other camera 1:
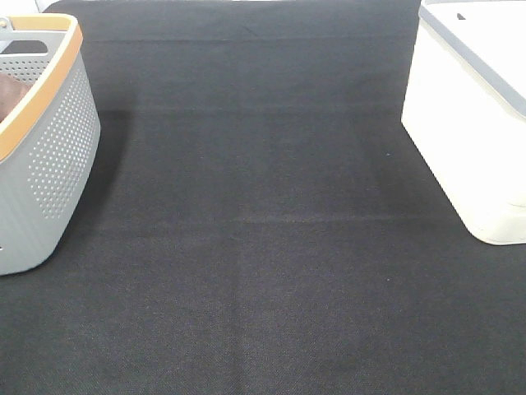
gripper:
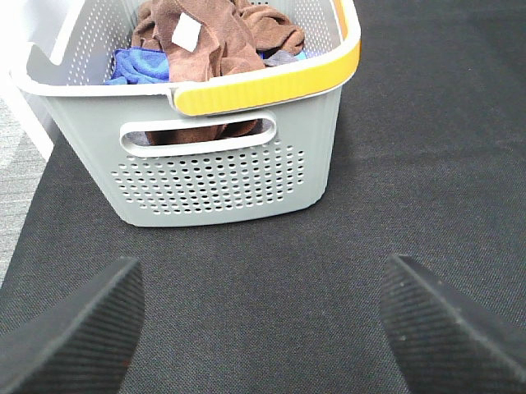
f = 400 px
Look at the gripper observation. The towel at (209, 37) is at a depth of 18.1 in.
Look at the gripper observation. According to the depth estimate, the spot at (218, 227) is 16.9 in from the camera.
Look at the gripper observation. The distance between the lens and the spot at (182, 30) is 17.7 in.
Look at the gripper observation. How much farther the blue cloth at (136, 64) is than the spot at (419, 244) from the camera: 3.3 in.
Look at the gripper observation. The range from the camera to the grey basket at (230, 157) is 13.6 in.
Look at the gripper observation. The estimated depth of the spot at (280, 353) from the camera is 13.5 in.
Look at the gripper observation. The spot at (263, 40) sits 21.0 in from the camera.
